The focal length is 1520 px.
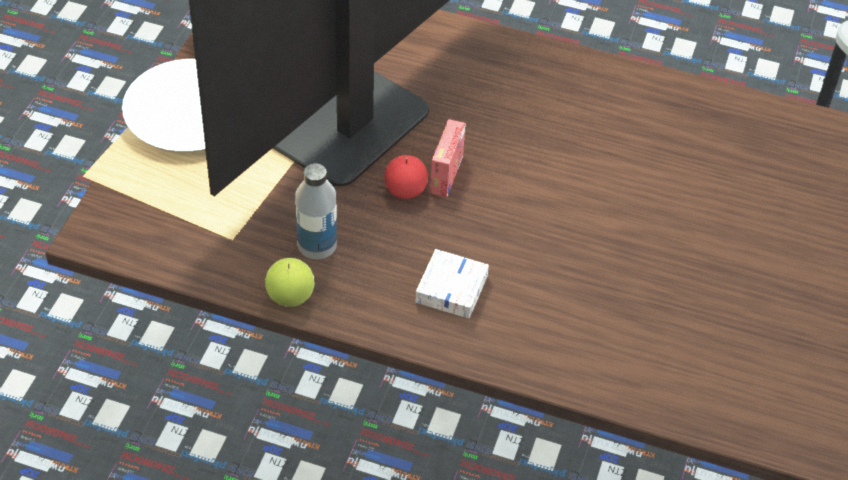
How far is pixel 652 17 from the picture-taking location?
12.116 ft

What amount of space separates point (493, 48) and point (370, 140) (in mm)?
290

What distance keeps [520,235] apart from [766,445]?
0.457 metres

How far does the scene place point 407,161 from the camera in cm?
216.7

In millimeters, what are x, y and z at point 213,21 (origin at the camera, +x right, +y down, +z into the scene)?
(-258, -268, 1866)

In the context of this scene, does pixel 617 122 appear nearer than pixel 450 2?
Yes

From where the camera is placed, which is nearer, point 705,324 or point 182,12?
point 705,324

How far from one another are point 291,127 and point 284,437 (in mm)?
907

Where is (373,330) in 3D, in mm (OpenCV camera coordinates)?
(-68, 121, 2044)

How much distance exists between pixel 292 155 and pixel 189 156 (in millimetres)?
152

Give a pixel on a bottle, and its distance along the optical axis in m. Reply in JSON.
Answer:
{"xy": [316, 214], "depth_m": 2.048}

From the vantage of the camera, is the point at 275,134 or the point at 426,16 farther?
the point at 426,16

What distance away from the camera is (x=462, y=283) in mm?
2068

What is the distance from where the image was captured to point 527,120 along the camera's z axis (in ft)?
7.579

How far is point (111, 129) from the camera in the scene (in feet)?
11.121

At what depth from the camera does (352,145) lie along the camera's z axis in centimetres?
224.8

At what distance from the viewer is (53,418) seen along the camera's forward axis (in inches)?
113.93

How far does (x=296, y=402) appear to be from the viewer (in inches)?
115.58
